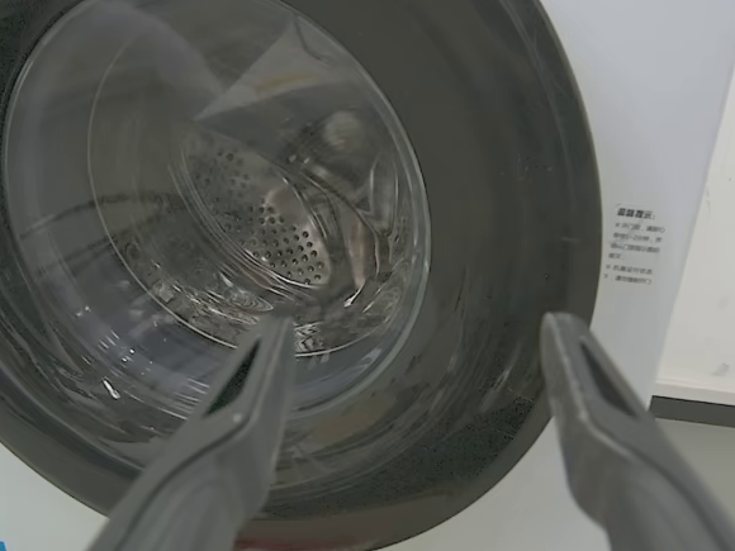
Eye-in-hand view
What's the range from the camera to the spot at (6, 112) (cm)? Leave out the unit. 43.0
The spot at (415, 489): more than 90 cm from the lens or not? no
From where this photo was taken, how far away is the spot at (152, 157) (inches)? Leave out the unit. 18.8
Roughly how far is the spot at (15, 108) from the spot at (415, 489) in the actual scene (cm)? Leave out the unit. 36.5
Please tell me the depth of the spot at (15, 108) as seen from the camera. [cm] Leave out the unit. 43.0
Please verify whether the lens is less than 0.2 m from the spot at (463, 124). no
